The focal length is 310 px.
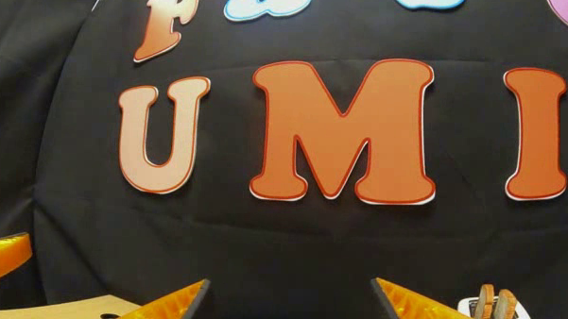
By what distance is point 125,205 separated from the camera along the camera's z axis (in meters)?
0.642

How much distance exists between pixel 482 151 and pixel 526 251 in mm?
239

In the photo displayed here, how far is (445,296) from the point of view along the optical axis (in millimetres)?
451

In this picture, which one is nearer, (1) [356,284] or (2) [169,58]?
(1) [356,284]

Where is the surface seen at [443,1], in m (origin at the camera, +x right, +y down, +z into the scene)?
(0.379, -0.426, 0.556)

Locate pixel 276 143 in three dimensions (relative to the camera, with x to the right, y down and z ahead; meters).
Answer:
(-0.014, -0.033, 0.573)

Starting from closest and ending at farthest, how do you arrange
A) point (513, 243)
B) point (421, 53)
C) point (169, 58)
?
point (513, 243)
point (421, 53)
point (169, 58)

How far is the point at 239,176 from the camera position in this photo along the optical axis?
585 mm

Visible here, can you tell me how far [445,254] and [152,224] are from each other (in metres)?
0.597

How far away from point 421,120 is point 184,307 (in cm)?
50.8

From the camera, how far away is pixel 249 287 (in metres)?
0.553

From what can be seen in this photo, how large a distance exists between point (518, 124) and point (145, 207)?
0.799 meters

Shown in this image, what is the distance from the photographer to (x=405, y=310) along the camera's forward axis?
4.16 inches

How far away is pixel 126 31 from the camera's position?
2.674ft

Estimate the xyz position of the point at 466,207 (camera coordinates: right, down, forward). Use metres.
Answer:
(0.317, 0.097, 0.455)

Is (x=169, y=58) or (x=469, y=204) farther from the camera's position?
(x=169, y=58)

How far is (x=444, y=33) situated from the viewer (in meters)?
0.531

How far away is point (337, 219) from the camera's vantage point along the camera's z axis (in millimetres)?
522

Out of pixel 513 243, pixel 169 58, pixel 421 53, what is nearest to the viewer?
pixel 513 243

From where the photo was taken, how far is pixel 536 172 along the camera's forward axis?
1.347 ft

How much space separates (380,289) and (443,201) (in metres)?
0.410

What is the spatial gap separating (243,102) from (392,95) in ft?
0.982

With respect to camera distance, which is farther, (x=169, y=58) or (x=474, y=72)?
(x=169, y=58)
